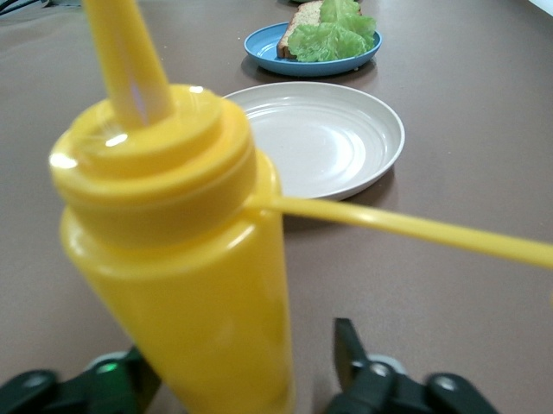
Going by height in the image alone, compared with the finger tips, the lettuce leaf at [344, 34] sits higher.
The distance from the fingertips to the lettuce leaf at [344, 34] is 42.1 cm.
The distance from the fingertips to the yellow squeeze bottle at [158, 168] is 12.8 cm.
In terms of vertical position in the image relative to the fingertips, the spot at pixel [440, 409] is further down.
